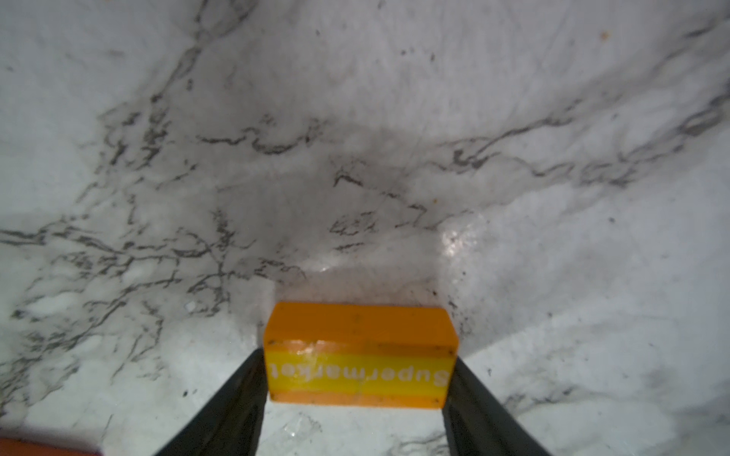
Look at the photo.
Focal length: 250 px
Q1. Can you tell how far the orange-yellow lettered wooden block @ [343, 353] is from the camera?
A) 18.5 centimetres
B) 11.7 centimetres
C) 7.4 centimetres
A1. C

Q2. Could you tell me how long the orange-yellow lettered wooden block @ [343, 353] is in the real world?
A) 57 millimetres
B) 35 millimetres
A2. A

